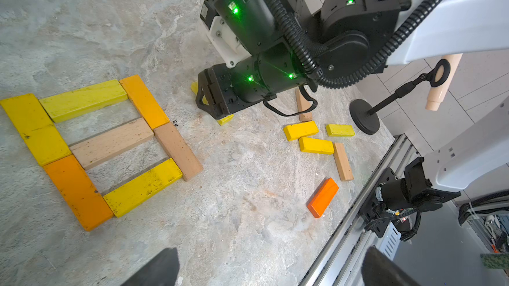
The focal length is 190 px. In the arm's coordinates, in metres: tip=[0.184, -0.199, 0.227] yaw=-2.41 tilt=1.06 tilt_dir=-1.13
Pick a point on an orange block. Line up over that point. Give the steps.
Orange block: pixel (87, 204)
Going straight down, the gripper lands at: (197, 260)
Offset right in the image: about -0.135 m
Offset up in the image: about 0.052 m
Image right, in the arm's axes = (cos(yaw), sin(yaw)) = (cos(-2.41), sin(-2.41)) = (-0.744, -0.668)
Image up, in the arm's axes = (-sin(yaw), cos(yaw)) = (0.668, -0.744)
Move = offset right * image right + offset up * image up = -0.135 * (-0.744, -0.668) + 0.052 * (0.668, -0.744) = (0.135, 0.051) m
Goal = tip + move = (0.184, -0.199) + (0.135, 0.051) = (0.319, -0.148) m
Distance to move = sqrt(0.135^2 + 0.051^2) = 0.144 m
Lined up already (within 0.02 m)? 0.144 >= 0.02, so no
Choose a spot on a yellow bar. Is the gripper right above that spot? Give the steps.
Yellow bar: pixel (130, 194)
Going straight down, the gripper lands at: (197, 260)
Offset right in the image: about -0.096 m
Offset up in the image: about 0.068 m
Image right, in the arm's axes = (cos(yaw), sin(yaw)) = (cos(-2.41), sin(-2.41)) = (-0.744, -0.668)
Image up, in the arm's axes = (-sin(yaw), cos(yaw)) = (0.668, -0.744)
Move = offset right * image right + offset up * image up = -0.096 * (-0.744, -0.668) + 0.068 * (0.668, -0.744) = (0.117, 0.014) m
Goal = tip + move = (0.184, -0.199) + (0.117, 0.014) = (0.301, -0.185) m
Distance to move = sqrt(0.117^2 + 0.014^2) = 0.118 m
Lined up (within 0.02 m)? 0.118 >= 0.02, so no
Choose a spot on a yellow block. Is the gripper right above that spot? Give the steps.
Yellow block: pixel (66, 105)
Going straight down, the gripper lands at: (197, 260)
Offset right in the image: about -0.197 m
Offset up in the image: about 0.164 m
Image right, in the arm's axes = (cos(yaw), sin(yaw)) = (cos(-2.41), sin(-2.41)) = (-0.744, -0.668)
Image up, in the arm's axes = (-sin(yaw), cos(yaw)) = (0.668, -0.744)
Move = offset right * image right + offset up * image up = -0.197 * (-0.744, -0.668) + 0.164 * (0.668, -0.744) = (0.256, 0.010) m
Goal = tip + move = (0.184, -0.199) + (0.256, 0.010) = (0.440, -0.189) m
Distance to move = sqrt(0.256^2 + 0.010^2) = 0.256 m
Lined up (within 0.02 m)? 0.256 >= 0.02, so no
